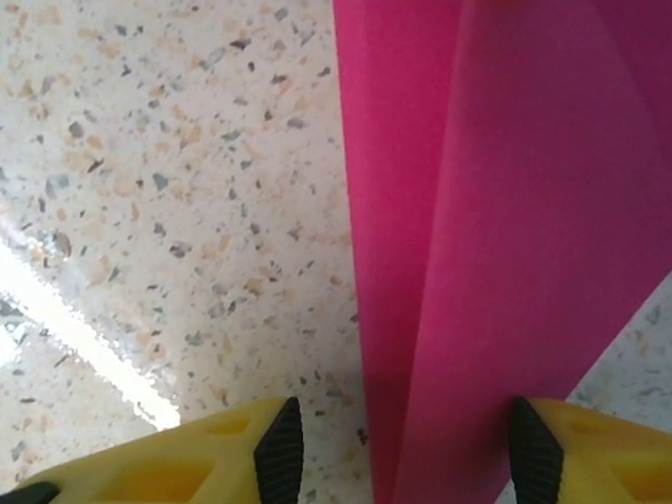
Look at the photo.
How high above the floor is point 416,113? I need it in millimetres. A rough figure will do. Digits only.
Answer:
0
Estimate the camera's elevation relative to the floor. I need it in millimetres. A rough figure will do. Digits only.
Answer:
102
